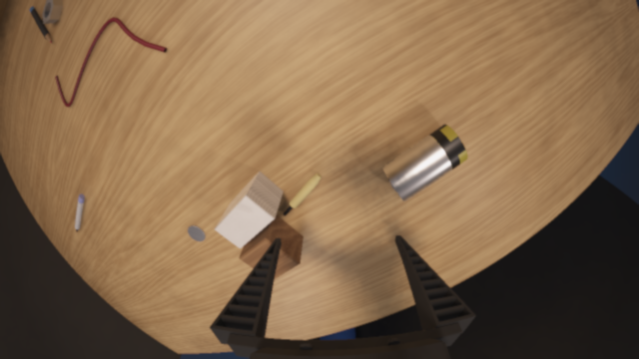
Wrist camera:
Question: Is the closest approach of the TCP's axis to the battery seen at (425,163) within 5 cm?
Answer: No

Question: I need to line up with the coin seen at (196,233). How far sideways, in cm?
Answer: 14.7 to the left

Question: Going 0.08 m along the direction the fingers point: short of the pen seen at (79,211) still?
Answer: No

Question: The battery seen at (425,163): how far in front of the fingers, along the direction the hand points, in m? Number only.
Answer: 0.027

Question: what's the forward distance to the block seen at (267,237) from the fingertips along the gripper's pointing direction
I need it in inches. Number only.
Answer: 1.0

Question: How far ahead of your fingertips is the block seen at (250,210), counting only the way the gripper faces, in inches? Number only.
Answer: 0.8

